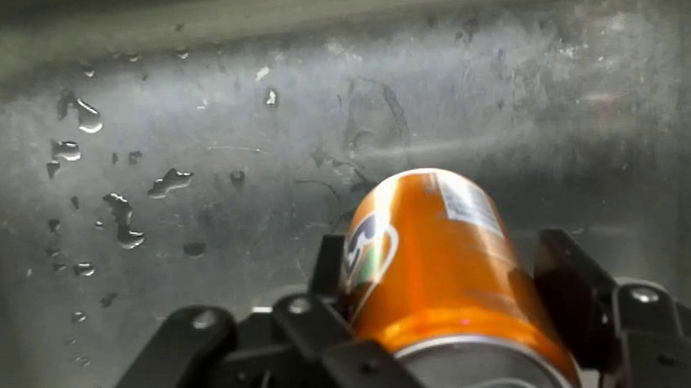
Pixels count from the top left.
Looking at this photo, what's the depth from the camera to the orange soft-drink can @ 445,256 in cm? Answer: The depth is 14.8 cm.
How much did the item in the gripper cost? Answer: Can't tell from the photo.
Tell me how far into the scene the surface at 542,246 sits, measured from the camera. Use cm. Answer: Estimated at 16.3 cm.
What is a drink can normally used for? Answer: Holding a beverage.
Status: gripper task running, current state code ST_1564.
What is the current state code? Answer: ST_1564
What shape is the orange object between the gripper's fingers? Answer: Roughly cylindrical.
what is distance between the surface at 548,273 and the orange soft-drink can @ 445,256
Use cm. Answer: Roughly 3.2 cm in a straight line.
